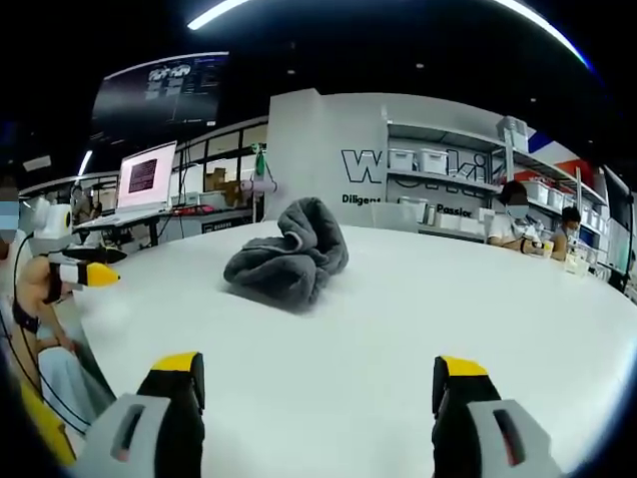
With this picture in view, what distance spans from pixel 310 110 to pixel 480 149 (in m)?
2.40

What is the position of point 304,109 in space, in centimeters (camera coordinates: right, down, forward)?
(-19.7, -189.1, 265.8)

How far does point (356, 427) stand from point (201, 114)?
876mm

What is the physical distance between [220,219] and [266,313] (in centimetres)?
243.3

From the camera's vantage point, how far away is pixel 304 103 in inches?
103.77

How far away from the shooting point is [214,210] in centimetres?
238.8

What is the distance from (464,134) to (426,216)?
109.2 centimetres

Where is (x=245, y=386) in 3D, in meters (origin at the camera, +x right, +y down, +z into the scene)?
(-0.062, 0.121, 0.137)

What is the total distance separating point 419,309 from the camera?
0.28 meters

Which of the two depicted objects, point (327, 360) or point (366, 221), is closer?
point (327, 360)

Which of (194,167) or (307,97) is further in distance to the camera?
(194,167)

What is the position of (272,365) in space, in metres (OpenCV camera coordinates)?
(-0.043, 0.116, 0.168)

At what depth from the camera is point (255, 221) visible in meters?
2.81

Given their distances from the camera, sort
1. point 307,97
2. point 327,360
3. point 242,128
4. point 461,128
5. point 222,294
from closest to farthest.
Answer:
point 327,360, point 222,294, point 461,128, point 307,97, point 242,128

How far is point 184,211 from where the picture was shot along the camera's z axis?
86.71 inches

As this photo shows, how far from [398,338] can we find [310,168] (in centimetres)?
284.4

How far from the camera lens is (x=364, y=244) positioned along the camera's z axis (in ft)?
2.42

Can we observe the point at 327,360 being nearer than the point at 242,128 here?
Yes

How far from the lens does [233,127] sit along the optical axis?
12.304ft

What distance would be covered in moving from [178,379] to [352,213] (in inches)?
113.47

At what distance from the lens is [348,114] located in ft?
8.64

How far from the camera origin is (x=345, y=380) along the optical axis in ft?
0.50

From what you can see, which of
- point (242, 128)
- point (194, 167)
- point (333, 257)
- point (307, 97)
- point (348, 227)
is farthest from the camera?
point (194, 167)
